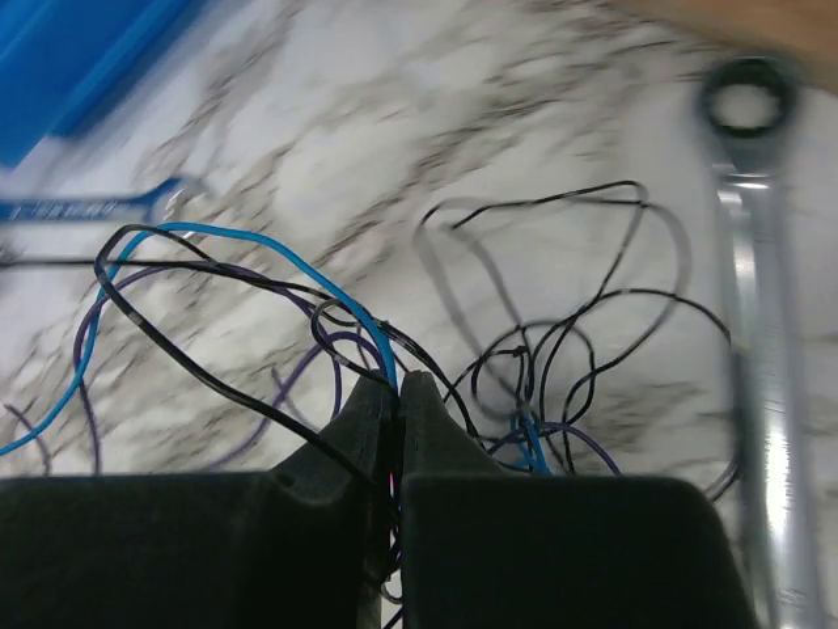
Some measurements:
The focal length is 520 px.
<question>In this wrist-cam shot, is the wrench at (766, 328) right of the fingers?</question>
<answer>yes</answer>
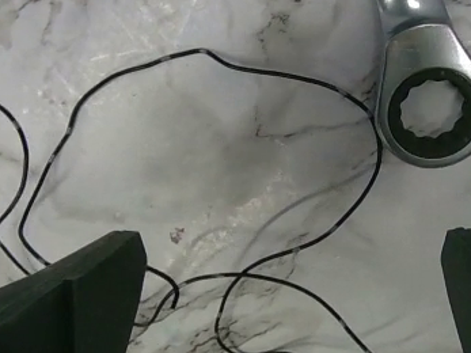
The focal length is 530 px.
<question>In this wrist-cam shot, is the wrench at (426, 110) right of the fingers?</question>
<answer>yes</answer>
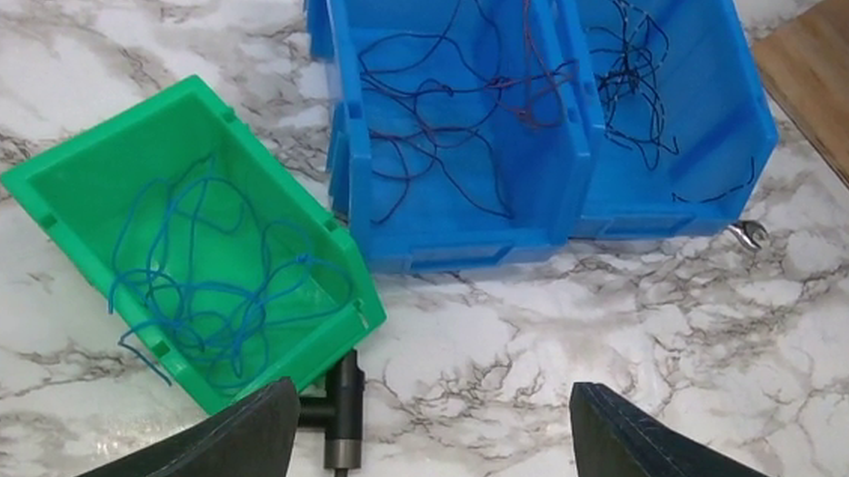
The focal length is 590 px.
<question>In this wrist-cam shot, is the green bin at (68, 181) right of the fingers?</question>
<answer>no</answer>
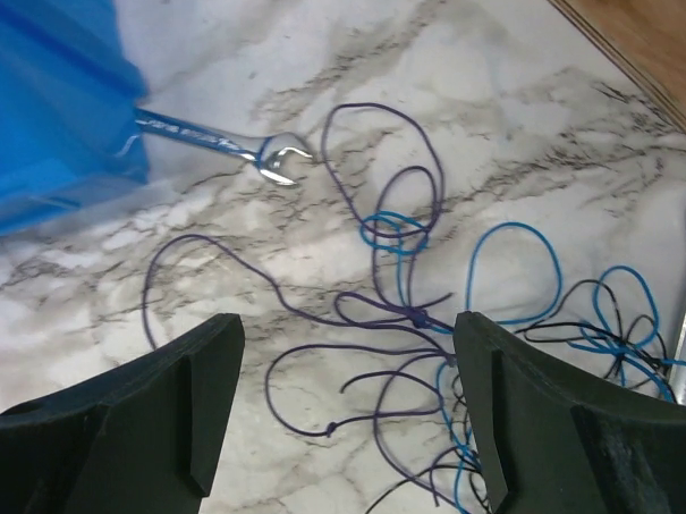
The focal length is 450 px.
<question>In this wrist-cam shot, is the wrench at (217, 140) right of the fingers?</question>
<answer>no</answer>
